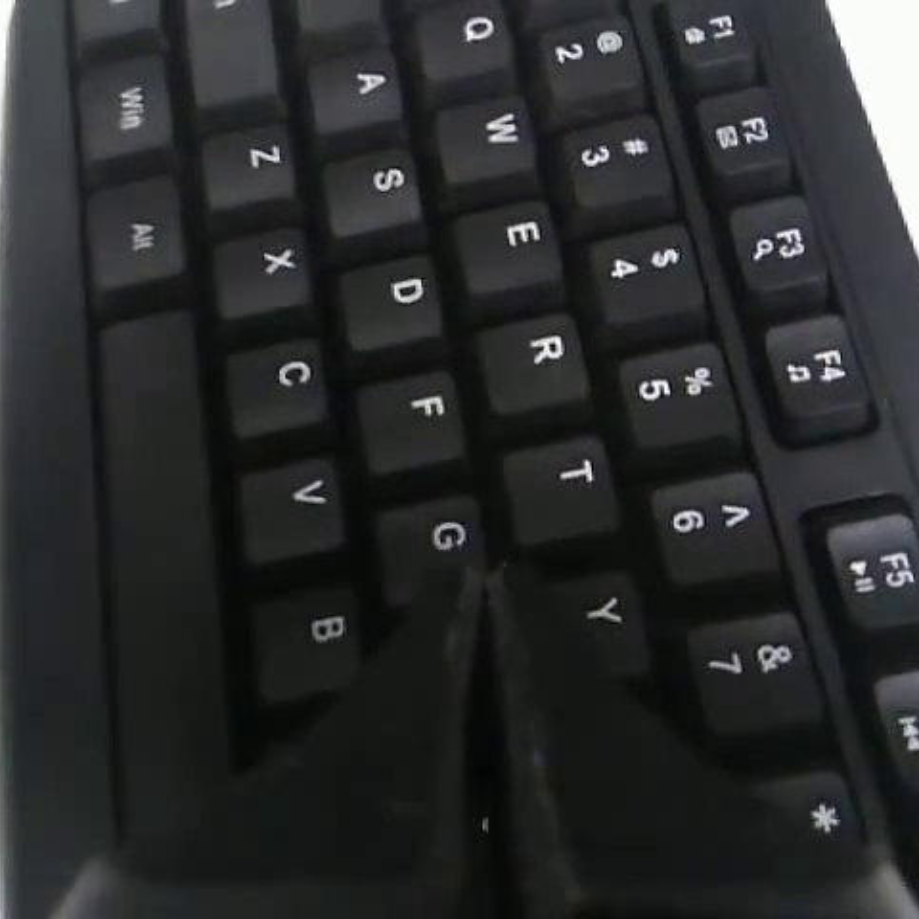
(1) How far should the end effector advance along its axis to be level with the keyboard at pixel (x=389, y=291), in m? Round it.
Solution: 0.04 m
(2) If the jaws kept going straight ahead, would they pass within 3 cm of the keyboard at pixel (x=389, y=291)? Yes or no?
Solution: no
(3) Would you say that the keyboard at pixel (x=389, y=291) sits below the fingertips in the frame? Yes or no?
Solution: no
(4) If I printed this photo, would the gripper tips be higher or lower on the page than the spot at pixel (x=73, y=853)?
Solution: higher
